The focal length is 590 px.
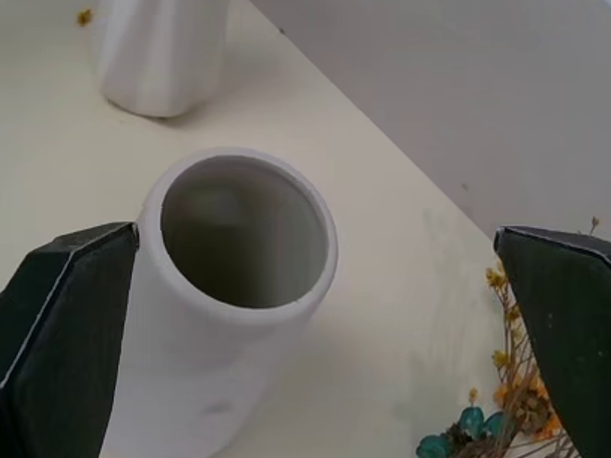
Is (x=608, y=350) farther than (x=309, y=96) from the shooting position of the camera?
No

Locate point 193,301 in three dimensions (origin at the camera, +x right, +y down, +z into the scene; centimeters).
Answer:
(-2.7, 1.8, 14.6)

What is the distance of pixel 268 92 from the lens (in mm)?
389

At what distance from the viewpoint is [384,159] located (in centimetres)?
39.9

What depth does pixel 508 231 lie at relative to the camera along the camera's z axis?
0.105 meters

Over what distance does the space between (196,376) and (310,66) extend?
29.1cm

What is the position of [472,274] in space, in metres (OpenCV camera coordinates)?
(0.102, 0.027, 0.376)

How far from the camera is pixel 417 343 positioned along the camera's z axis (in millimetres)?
335

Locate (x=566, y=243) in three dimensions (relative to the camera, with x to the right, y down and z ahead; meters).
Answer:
(0.037, 0.002, 0.088)

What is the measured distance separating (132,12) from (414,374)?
237 millimetres

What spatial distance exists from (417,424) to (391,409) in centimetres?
1.5

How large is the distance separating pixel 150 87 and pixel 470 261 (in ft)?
0.727

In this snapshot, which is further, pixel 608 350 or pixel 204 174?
pixel 204 174

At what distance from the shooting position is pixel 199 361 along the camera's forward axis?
0.550 feet

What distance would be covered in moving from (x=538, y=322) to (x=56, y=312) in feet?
0.230

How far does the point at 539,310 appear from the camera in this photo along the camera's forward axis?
9.4cm

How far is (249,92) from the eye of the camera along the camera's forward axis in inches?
15.03

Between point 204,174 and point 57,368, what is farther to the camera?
point 204,174

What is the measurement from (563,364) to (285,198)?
109 mm

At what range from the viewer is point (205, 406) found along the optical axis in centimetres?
19.6

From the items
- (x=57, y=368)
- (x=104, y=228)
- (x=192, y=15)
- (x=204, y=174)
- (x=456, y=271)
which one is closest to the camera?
(x=57, y=368)

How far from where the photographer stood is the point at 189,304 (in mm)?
147

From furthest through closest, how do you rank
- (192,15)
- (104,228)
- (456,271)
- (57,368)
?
(456,271) > (192,15) > (104,228) > (57,368)
